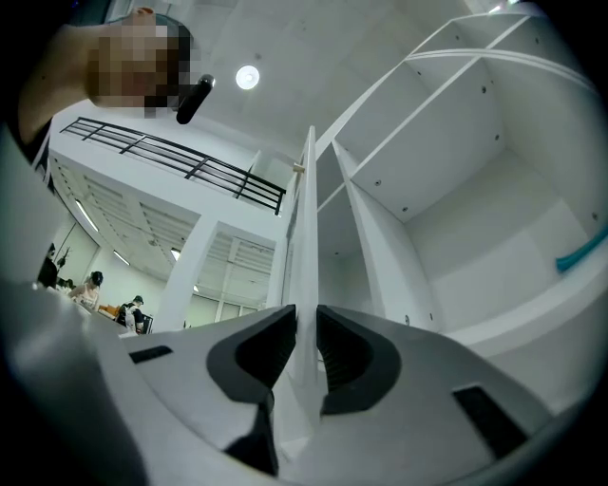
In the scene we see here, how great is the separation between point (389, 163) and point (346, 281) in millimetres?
416

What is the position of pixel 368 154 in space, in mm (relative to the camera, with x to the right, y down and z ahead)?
(249, -333, 487)

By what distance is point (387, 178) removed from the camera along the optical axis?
0.27m

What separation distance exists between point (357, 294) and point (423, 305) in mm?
260

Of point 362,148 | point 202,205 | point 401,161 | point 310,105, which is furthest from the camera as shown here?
point 310,105

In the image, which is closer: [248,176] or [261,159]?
[248,176]

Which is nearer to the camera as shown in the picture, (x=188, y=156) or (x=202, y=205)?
(x=202, y=205)

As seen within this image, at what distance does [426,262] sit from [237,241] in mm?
2333

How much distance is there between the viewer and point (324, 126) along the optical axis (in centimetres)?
315.1

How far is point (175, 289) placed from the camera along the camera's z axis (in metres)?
1.01

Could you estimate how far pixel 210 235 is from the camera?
1.44m

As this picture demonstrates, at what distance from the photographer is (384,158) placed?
0.774 feet

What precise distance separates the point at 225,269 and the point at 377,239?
3.48 meters

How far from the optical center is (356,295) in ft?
1.48

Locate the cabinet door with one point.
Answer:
(307, 276)

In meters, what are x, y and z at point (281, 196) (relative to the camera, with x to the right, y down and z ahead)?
(-0.436, -0.833, 2.677)

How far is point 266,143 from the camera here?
3.54 meters

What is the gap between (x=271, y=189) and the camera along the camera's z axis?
9.345 feet
